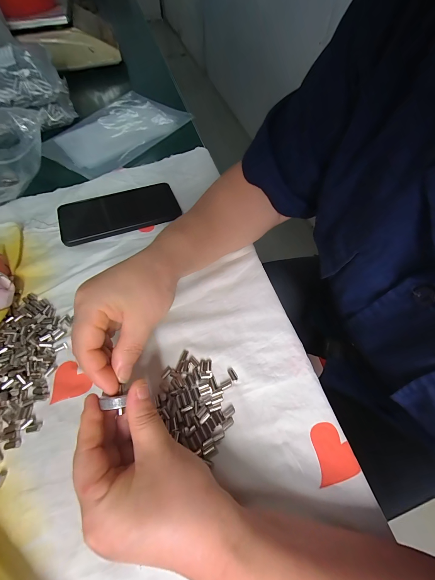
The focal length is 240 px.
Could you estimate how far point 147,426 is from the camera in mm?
165

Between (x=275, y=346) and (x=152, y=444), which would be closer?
(x=152, y=444)

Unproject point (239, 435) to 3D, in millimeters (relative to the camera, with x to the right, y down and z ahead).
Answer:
(19, 127, 214)

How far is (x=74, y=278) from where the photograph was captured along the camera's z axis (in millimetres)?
308

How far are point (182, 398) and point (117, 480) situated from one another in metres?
0.087

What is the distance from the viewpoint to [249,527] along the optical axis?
144mm

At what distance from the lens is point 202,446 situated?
208 mm

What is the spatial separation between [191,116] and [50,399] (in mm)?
555

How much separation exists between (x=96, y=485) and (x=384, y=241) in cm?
25.7

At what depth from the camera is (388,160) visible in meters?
0.172

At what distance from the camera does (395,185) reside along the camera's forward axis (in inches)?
6.76

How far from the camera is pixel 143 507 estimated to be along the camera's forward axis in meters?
0.137

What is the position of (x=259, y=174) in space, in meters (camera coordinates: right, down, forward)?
(0.047, -0.128, 0.270)

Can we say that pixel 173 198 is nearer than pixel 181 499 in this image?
No

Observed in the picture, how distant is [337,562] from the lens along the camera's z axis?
13.9cm

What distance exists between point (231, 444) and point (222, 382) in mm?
51

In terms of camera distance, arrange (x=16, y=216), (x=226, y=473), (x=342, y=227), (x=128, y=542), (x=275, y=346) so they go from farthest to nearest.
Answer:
(x=16, y=216) → (x=275, y=346) → (x=342, y=227) → (x=226, y=473) → (x=128, y=542)

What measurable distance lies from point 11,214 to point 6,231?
4.9cm

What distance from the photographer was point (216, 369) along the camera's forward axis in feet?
0.802

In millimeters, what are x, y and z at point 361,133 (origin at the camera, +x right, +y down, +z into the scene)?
(109, -119, 185)

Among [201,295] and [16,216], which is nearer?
[201,295]

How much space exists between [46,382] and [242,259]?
0.822ft

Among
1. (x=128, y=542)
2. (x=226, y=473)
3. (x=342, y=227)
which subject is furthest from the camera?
(x=342, y=227)
